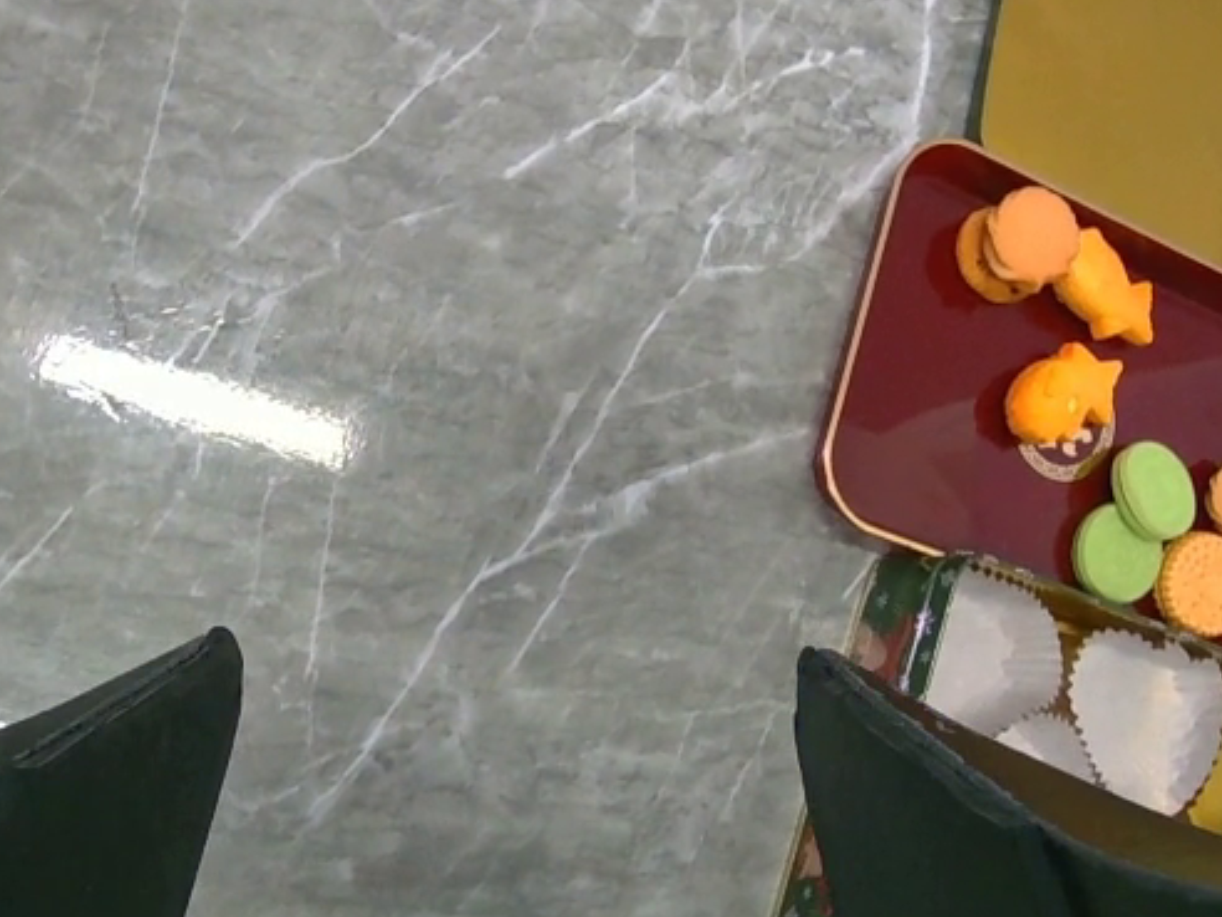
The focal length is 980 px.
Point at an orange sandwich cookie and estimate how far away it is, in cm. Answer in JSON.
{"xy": [1205, 585], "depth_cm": 43.2}
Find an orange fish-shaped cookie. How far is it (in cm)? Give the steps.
Location: (1061, 391)
Edge pixels: (1050, 359), (1080, 430)
Size in the image = sqrt((1080 - 1050)^2 + (430 - 359)^2) = 77 px
Real size: about 3.3 cm
Depth = focal length * real size / size in the image = 980 * 3.3 / 77 = 42.0 cm
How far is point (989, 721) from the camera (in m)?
0.383
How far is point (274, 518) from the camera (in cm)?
34.1
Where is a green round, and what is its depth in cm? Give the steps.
Location: (1156, 493)
Edge pixels: (1154, 443), (1154, 538)
Size in the image = 538 - 443 = 95 px
Real size: about 4.2 cm
Depth = focal length * real size / size in the image = 980 * 4.2 / 95 = 43.3 cm
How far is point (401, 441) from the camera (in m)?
0.353
